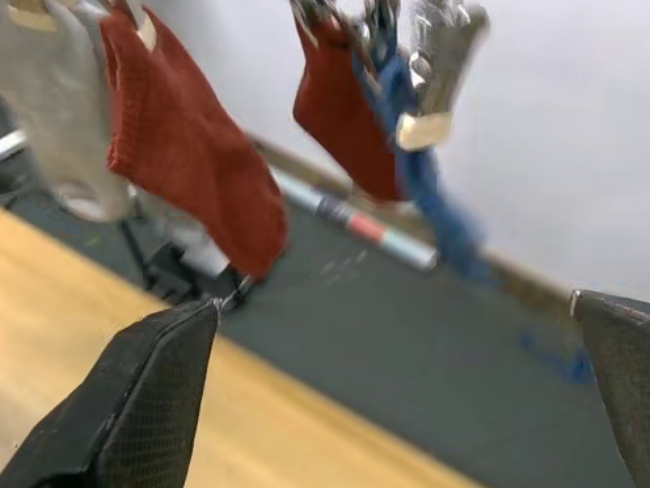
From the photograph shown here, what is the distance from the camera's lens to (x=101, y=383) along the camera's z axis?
0.07 m

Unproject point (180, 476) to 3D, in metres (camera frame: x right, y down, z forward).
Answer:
(-0.024, 0.039, 0.086)

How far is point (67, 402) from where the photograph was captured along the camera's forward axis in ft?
0.23

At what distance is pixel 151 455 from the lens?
0.230ft

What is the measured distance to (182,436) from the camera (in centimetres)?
8.4

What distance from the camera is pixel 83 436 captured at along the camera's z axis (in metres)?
0.06

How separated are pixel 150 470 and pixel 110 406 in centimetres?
1.2

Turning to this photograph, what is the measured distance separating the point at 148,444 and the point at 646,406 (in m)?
0.07

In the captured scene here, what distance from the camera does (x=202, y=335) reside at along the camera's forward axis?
0.10 meters

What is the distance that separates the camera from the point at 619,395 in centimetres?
8.4

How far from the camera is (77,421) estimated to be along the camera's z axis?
0.07 meters

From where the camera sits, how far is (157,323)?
85mm

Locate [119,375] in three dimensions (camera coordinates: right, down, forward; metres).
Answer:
(-0.028, 0.018, 0.071)

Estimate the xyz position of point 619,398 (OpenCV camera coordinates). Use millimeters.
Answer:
(51, 26, 84)

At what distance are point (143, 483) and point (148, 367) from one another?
0.049 feet
